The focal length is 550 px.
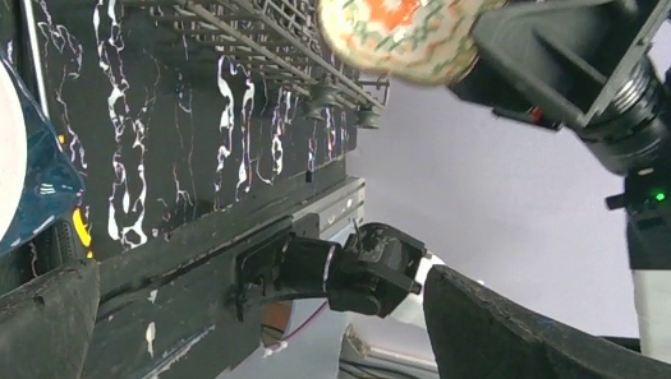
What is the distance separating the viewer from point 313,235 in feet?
2.283

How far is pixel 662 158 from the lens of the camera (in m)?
0.372

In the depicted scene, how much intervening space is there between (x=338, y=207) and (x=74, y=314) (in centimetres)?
67.4

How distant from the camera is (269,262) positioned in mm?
574

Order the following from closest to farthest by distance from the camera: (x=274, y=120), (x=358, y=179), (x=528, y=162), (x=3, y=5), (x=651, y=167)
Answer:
(x=3, y=5)
(x=651, y=167)
(x=274, y=120)
(x=528, y=162)
(x=358, y=179)

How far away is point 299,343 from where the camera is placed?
71.2 centimetres

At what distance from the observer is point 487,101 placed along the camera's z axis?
1.110 feet

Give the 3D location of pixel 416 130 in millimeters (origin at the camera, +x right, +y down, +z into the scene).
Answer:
(114, -85, 825)

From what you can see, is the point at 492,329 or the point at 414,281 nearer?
the point at 492,329

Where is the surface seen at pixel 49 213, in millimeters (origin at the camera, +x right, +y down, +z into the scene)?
(-146, 12, 266)

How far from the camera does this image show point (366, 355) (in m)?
0.908

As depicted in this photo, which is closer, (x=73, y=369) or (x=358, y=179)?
(x=73, y=369)

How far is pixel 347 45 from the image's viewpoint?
10.16 inches

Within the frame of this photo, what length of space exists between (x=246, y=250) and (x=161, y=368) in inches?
6.05

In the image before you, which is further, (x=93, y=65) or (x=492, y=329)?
(x=93, y=65)

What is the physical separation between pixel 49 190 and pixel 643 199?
1.221ft

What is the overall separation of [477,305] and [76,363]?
0.301 ft

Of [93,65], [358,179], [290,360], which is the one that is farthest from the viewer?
[358,179]

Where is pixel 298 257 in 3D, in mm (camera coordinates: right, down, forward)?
(-40, 72, 585)

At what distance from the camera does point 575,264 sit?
0.790m

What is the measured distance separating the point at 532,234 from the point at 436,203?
0.136m

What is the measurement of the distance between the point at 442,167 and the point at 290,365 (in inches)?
14.00

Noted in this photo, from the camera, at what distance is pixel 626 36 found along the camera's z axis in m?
0.297
